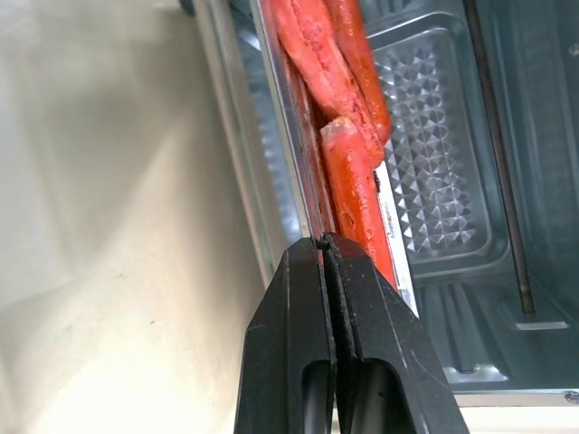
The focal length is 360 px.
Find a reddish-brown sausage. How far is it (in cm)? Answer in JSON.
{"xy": [353, 184], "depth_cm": 11.0}
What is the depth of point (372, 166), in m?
0.121
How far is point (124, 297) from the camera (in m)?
0.161
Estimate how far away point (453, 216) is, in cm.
27.5
